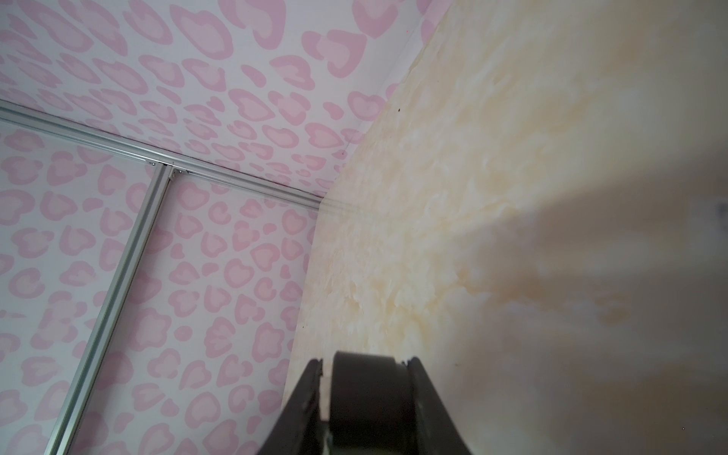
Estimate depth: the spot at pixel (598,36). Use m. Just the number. 0.097
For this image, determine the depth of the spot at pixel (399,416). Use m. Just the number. 0.072
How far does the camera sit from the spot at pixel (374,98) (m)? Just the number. 0.380
